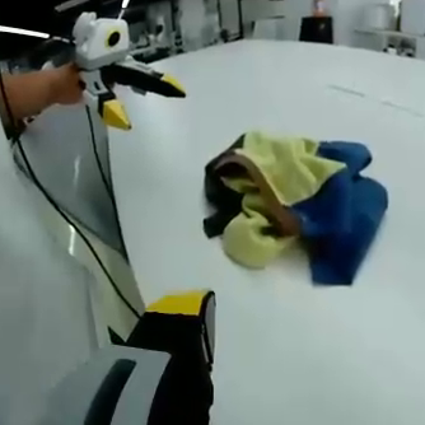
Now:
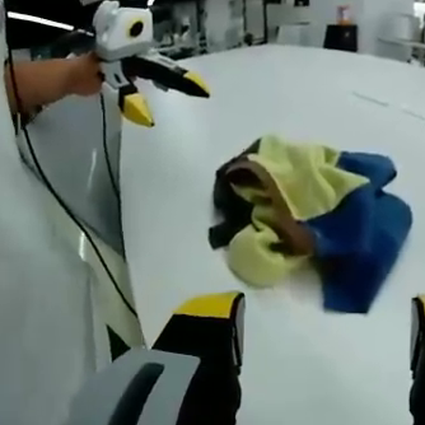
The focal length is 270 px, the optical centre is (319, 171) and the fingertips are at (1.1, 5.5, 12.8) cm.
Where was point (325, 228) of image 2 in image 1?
[310, 212]
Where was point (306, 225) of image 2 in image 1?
[292, 210]
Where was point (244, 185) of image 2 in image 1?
[234, 177]
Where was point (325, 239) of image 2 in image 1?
[311, 222]
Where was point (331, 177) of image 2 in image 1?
[312, 165]
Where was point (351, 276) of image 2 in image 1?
[335, 253]
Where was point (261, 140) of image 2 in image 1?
[245, 136]
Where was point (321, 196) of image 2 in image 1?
[304, 183]
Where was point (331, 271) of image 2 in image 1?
[317, 249]
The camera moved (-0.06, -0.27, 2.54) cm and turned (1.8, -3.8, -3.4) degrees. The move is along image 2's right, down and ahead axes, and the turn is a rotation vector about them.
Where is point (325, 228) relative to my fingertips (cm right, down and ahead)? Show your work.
Match in image 1: (310, 212)
Lens distortion: small
Corrected for the turn = (310, 212) rotated by (-1.8, 3.8, 3.4) degrees = (325, 221)
Parallax in y = 221 − 228 = -7 px, too small to triangulate
Depth ≈ 22.0 cm
Right of the camera = (x − centre x) × depth / focal length = (325 − 319) × 22.0 / 270 = 0.5 cm
Down from the camera = (y − centre y) × depth / focal length = (228 − 171) × 22.0 / 270 = 4.6 cm
From the fingertips = (right, down, depth) − fingertips = (0.5, 4.6, 22.0) − (1.1, 5.5, 12.8) = (-0.6, -0.9, 9.2) cm
Between the fingers? no
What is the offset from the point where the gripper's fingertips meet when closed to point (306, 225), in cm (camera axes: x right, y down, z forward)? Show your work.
Match in image 1: (292, 210)
Lens distortion: small
Corrected for the turn = (292, 210) rotated by (-1.8, 3.8, 3.4) degrees = (307, 217)
Parallax in y = 217 − 225 = -8 px, too small to triangulate
Depth ≈ 22.4 cm
Right of the camera = (x − centre x) × depth / focal length = (306 − 319) × 22.4 / 270 = -1.1 cm
Down from the camera = (y − centre y) × depth / focal length = (225 − 171) × 22.4 / 270 = 4.5 cm
From the fingertips = (right, down, depth) − fingertips = (-1.1, 4.5, 22.4) − (1.1, 5.5, 12.8) = (-2.2, -1.0, 9.6) cm
Between the fingers? no
